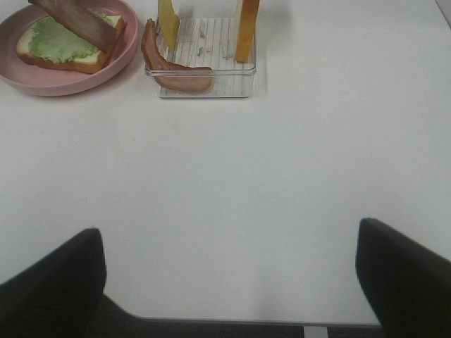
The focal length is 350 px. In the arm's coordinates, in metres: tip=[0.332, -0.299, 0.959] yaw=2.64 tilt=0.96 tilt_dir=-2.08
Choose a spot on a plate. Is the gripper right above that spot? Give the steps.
Plate: at (33, 80)
Where the gripper would land: (215, 336)
Error right in the picture ≈ -0.239 m
Error up in the picture ≈ 0.301 m
Picture right, in the arm's axes = (cos(yaw), sin(yaw)) = (cos(2.64), sin(2.64)) = (-0.877, 0.481)
Picture up, in the arm's axes = (-sin(yaw), cos(yaw)) = (-0.481, -0.877)
Move = error right × picture right + error up × picture up = -0.239 × (-0.877, 0.481) + 0.301 × (-0.481, -0.877) = (0.065, -0.379) m
Goal = tip + move = (0.332, -0.299) + (0.065, -0.379) = (0.397, -0.678) m
Length of the move = √(0.065² + (-0.379)²) = 0.385 m
Lined up (within 0.02 m)? 0.385 ≥ 0.02, so no
